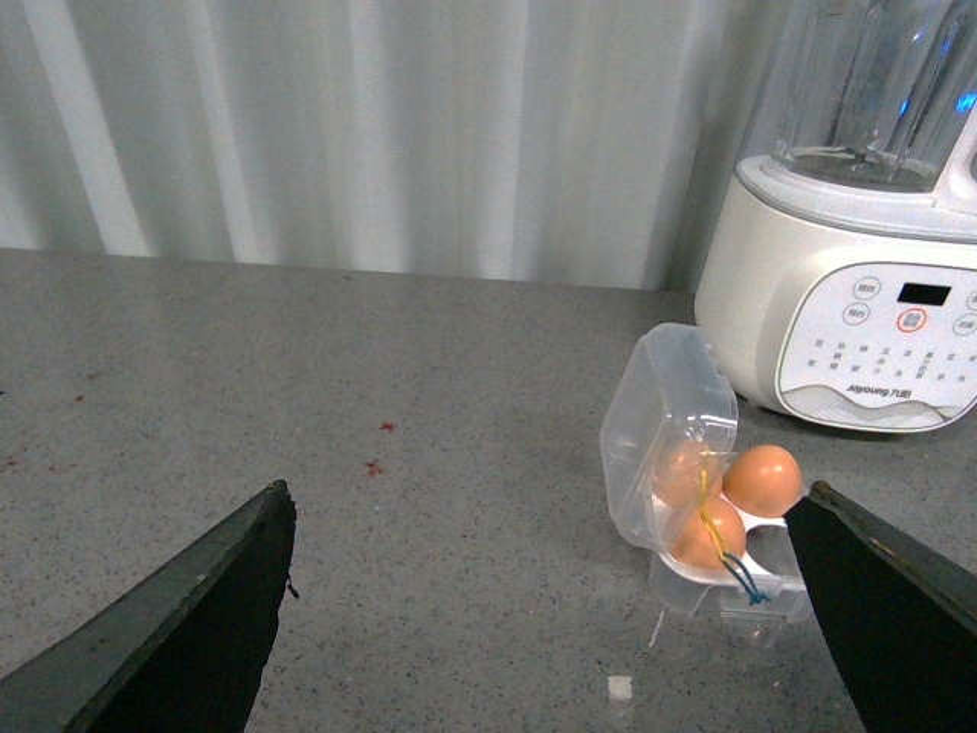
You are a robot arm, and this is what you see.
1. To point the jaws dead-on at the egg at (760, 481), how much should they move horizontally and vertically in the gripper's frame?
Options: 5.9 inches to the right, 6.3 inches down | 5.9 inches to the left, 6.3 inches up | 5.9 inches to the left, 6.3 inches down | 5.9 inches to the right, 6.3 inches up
5.9 inches to the right, 6.3 inches down
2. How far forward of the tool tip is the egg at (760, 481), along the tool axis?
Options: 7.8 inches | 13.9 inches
7.8 inches
